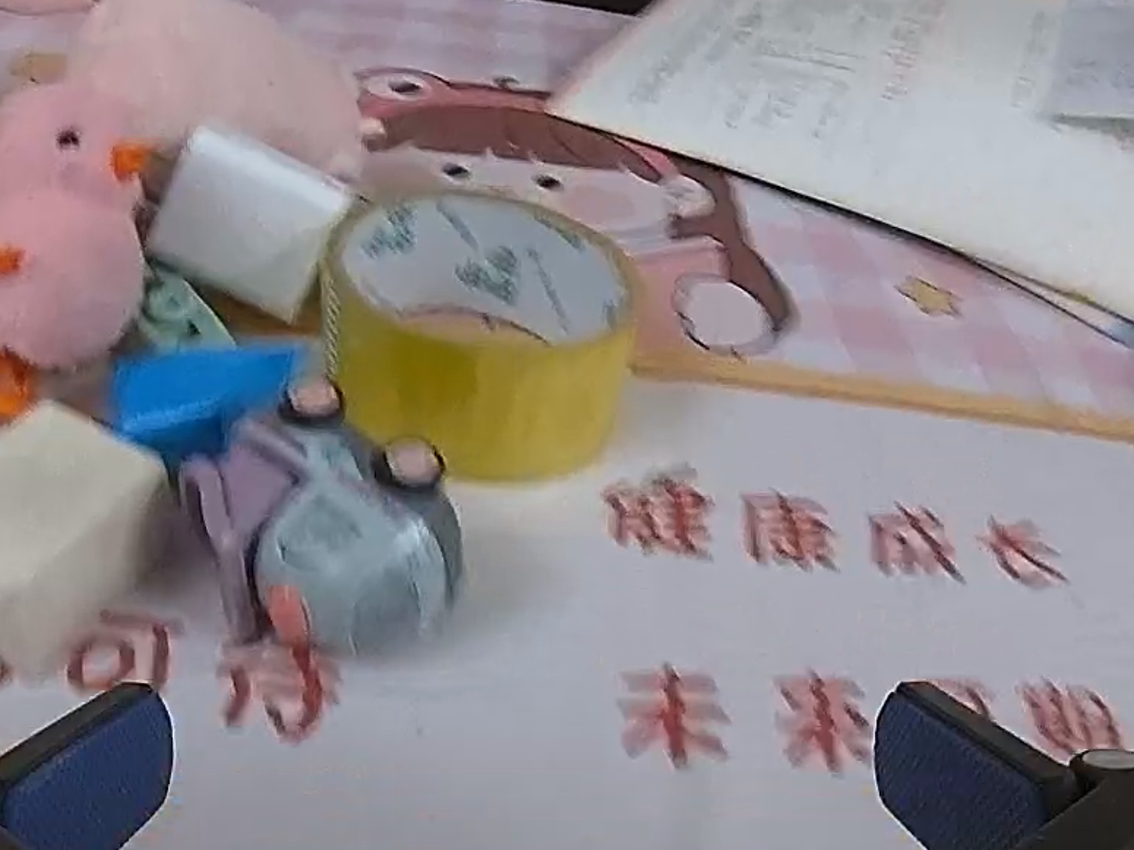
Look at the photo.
Does the yellow tape roll or the white foam block near (57, 514) sit farther from the camera?
Answer:
the yellow tape roll
Please report the distance between the lens and the pink plush chick near (32, 283). Measure in inches.
Answer:
roughly 9.5 inches
Measure the width of the yellow tape roll from the image. Measure in inches.
Answer:
roughly 3.2 inches
